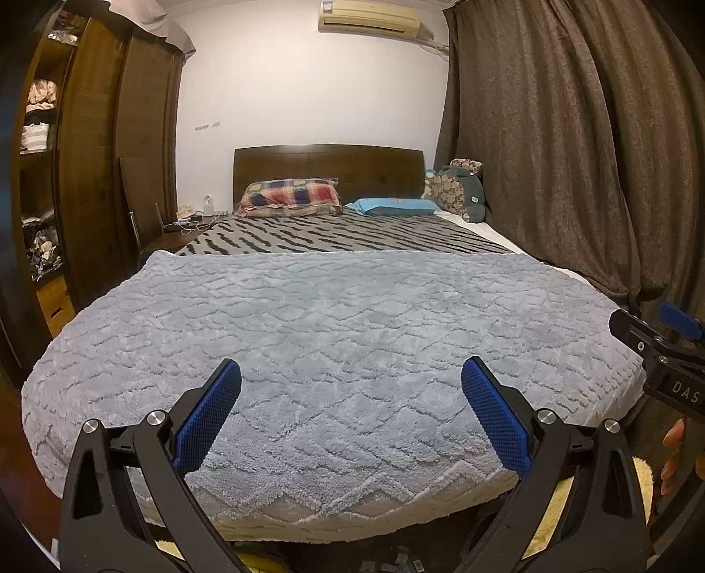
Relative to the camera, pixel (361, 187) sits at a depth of 1954 millimeters.
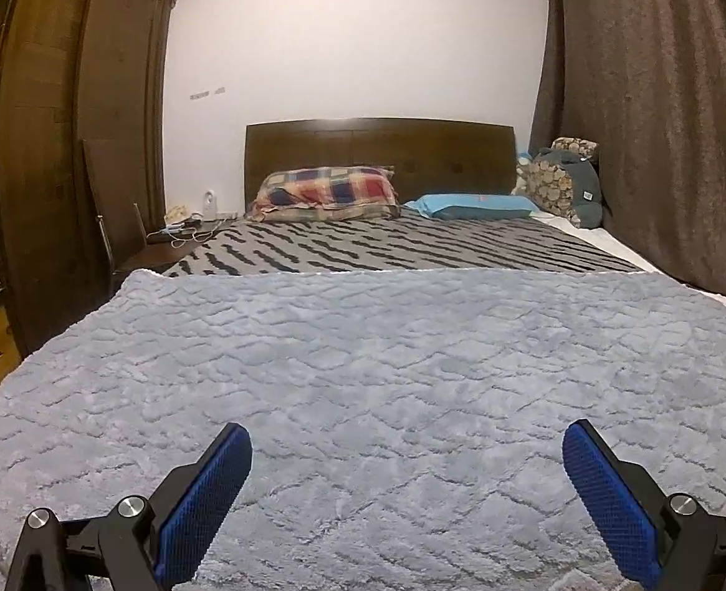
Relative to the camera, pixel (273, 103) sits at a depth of 1871 millimeters.
